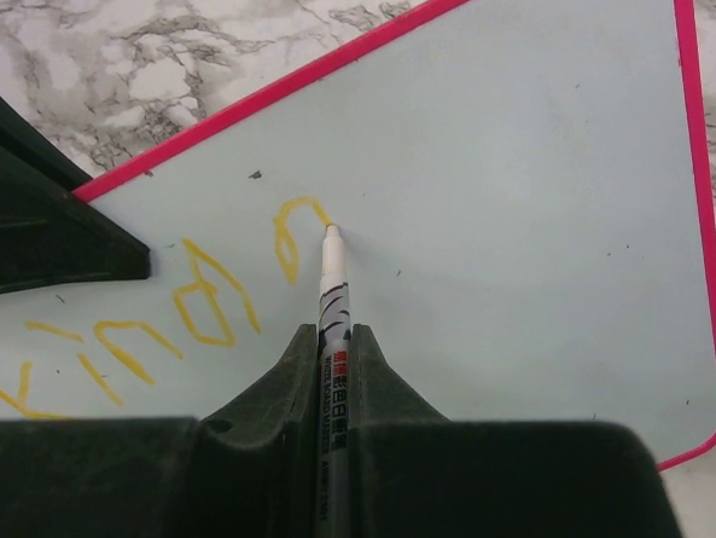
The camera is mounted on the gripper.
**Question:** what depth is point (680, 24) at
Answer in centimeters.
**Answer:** 16.1 cm.

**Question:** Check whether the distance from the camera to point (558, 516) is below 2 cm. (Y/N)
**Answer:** N.

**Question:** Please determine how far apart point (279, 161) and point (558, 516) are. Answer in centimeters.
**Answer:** 15.5 cm

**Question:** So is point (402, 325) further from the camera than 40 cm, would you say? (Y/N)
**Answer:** N.

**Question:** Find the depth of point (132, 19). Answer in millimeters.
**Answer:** Point (132, 19) sits about 426 mm away.

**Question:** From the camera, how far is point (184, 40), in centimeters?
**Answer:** The depth is 41.1 cm.

